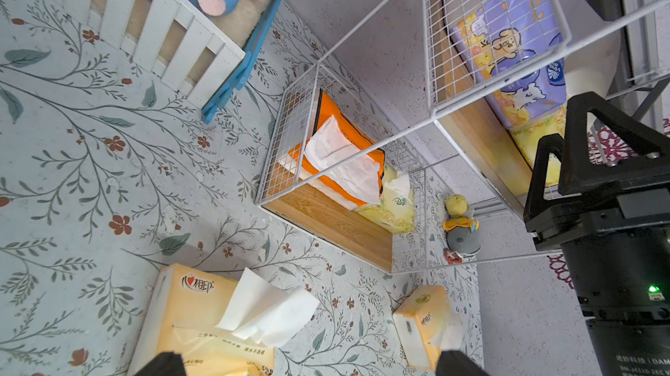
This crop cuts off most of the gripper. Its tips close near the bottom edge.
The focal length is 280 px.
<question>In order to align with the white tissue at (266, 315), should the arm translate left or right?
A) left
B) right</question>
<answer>A</answer>
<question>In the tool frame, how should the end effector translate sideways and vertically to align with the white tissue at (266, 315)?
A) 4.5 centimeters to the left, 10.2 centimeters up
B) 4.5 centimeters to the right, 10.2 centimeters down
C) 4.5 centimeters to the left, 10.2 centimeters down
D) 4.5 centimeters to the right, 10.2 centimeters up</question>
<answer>C</answer>
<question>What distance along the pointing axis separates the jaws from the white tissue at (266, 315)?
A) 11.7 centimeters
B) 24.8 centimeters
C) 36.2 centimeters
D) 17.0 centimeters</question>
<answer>A</answer>
